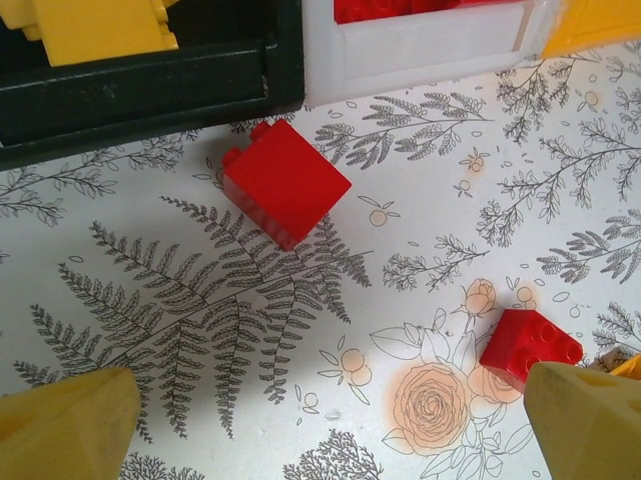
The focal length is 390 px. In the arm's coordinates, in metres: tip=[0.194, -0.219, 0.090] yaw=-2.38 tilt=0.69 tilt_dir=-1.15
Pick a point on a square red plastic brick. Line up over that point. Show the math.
Square red plastic brick: pixel (285, 195)
Going straight down, the gripper lands at: (283, 354)
Error right in the picture ≈ -0.004 m
Error up in the picture ≈ 0.061 m
Picture right, in the arm's axes = (cos(yaw), sin(yaw)) = (cos(-2.38), sin(-2.38)) = (-0.724, -0.690)
Picture up, in the arm's axes = (-sin(yaw), cos(yaw)) = (0.690, -0.724)
Move = error right · picture right + error up · picture up = -0.004 · (-0.724, -0.690) + 0.061 · (0.690, -0.724) = (0.045, -0.041) m
New position = tip + move = (0.194, -0.219) + (0.045, -0.041) = (0.239, -0.260) m
Distance to move = √(0.045² + (-0.041)²) = 0.061 m
Lined up before the move (within 0.02 m)? 0.061 ≥ 0.02, so no
